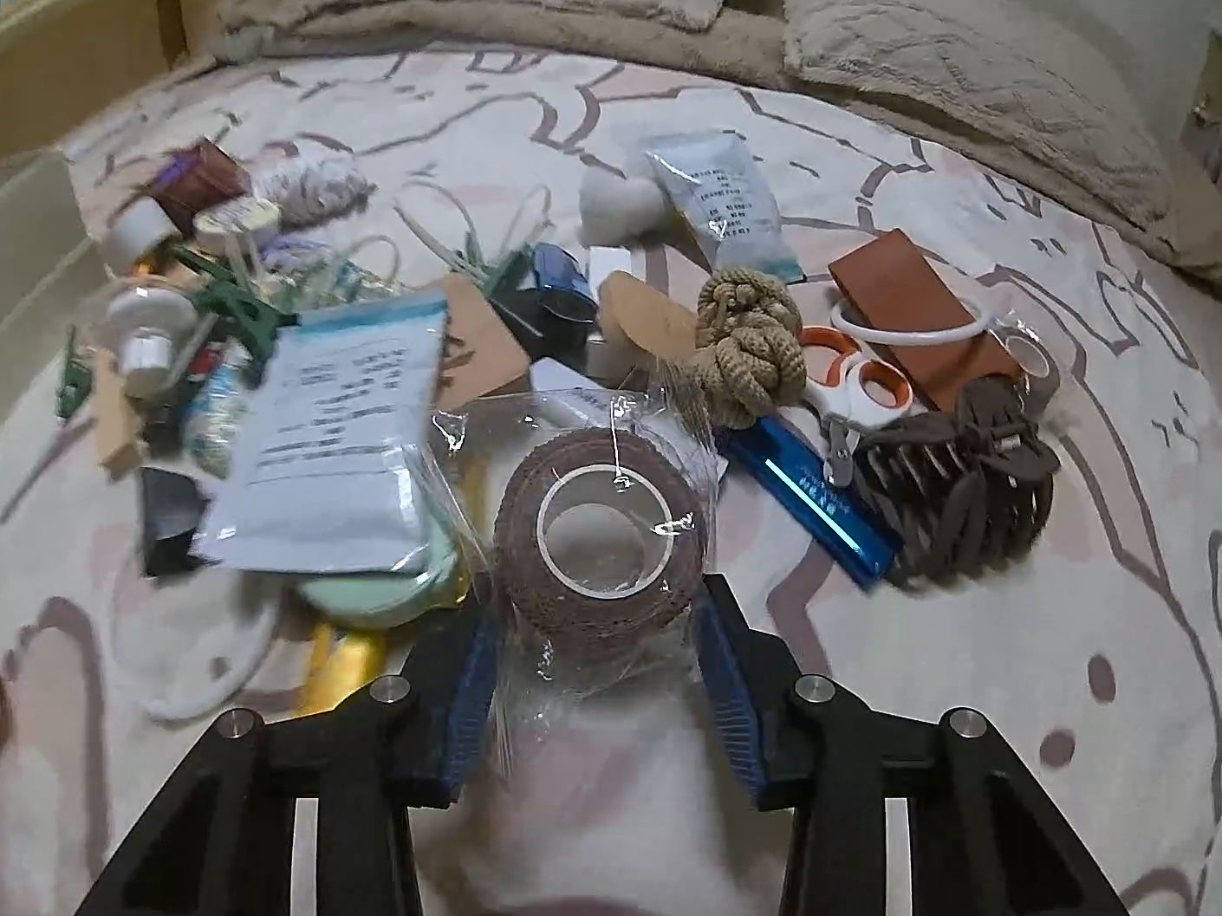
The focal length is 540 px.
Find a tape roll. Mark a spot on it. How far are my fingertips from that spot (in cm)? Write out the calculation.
Where the fingertips would meet: at (605, 599), depth ≈ 12.9 cm
Tape roll: at (603, 576), depth ≈ 10.8 cm
Ahead = object depth - fingertip depth = 10.8 - 12.9 = -2.1 cm
Right of the fingertips ≈ -0.1 cm
Down from the fingertips ≈ -1.1 cm
Distance = sqrt(ahead^2 + right^2 + down^2) = sqrt((-2.1)^2 + (-0.1)^2 + (-1.1)^2) = 2.4 cm
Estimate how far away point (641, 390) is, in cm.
18.6
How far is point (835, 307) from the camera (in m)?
0.239
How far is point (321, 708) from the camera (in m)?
0.111
